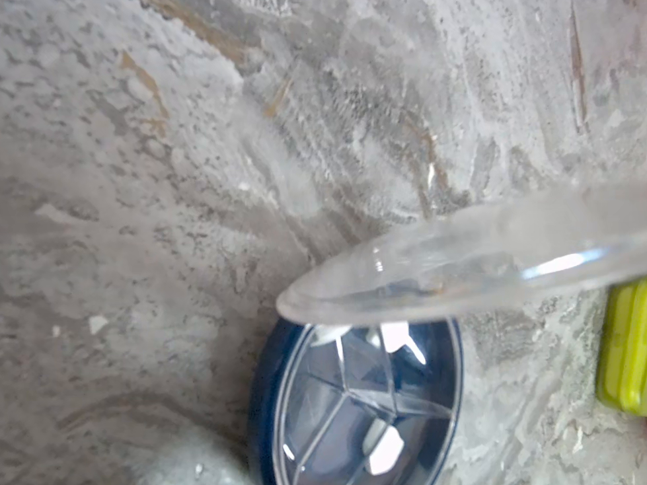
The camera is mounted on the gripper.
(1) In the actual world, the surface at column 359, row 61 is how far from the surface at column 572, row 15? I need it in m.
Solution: ~0.13 m
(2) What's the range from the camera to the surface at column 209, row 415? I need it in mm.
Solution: ~101 mm
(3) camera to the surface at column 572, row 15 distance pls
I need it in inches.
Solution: ~8 in
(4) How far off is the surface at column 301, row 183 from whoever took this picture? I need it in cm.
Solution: ~12 cm
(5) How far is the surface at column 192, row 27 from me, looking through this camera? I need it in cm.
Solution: ~10 cm
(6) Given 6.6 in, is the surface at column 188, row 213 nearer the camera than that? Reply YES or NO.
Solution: YES
